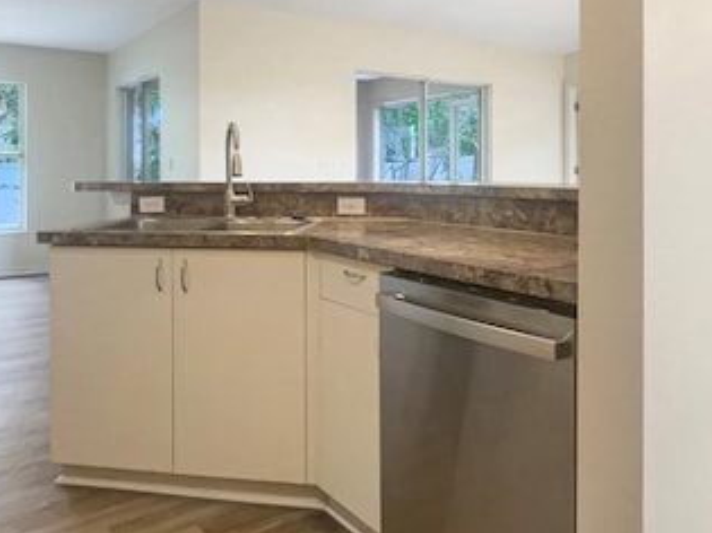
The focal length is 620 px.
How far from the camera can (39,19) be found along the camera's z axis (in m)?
5.71

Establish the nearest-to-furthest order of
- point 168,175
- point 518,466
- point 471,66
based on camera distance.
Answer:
point 518,466 < point 168,175 < point 471,66

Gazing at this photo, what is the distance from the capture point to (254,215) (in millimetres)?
2836

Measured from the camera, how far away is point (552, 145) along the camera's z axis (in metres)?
7.18

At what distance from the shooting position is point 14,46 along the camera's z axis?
680 centimetres

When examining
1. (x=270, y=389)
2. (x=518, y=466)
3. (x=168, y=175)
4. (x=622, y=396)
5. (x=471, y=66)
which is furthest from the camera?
(x=471, y=66)

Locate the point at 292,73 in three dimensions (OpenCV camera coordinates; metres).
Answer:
(-0.54, -1.69, 5.38)

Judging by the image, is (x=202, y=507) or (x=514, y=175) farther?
(x=514, y=175)

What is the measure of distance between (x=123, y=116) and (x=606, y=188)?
7.04 m

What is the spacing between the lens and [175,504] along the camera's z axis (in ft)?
6.97

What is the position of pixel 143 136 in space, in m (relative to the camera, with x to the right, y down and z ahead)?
(-2.28, -1.41, 6.72)

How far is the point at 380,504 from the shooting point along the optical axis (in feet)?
5.55

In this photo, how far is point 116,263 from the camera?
210 cm

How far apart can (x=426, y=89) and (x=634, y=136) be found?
18.7 feet

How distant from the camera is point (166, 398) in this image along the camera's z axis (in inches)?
83.3

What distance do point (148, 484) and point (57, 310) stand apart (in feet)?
2.24

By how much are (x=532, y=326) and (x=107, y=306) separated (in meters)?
1.52

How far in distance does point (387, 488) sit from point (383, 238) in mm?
720

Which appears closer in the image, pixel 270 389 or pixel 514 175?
pixel 270 389

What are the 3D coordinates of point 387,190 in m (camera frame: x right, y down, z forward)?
(0.14, -0.34, 2.73)

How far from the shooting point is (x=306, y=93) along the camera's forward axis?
214 inches

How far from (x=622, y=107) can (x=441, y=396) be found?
29.7 inches

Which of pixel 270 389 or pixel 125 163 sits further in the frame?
pixel 125 163
